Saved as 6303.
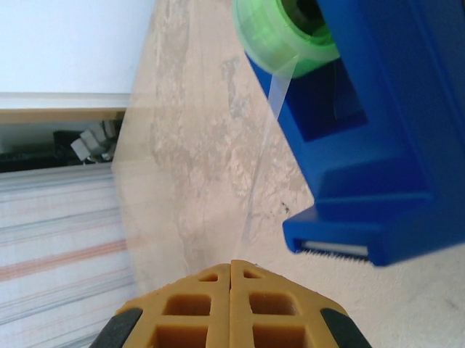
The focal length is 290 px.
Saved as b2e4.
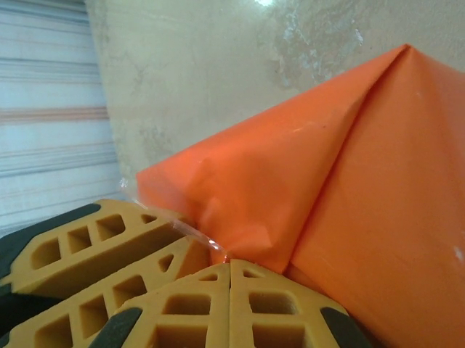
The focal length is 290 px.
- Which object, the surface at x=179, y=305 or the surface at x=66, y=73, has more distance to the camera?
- the surface at x=66, y=73
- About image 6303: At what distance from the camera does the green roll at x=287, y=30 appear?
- approx. 9.0 centimeters
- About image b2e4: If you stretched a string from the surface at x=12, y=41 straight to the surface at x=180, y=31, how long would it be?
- approx. 44.7 centimeters
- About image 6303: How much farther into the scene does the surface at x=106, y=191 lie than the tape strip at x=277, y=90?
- approx. 79.5 centimeters
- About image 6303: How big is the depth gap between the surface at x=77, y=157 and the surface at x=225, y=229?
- approx. 306.7 centimeters
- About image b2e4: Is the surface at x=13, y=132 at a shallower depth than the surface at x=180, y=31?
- nope
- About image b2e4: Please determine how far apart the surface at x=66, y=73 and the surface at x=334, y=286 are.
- approx. 73.6 centimeters
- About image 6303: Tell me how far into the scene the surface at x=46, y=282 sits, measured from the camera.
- approx. 76.7 centimeters
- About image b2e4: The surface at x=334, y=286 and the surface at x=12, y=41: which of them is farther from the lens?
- the surface at x=12, y=41
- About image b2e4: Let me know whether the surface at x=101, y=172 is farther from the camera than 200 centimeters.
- nope
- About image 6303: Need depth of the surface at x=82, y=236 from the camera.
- approx. 84.2 centimeters
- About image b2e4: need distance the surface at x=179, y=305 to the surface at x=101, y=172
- approx. 65.3 centimeters
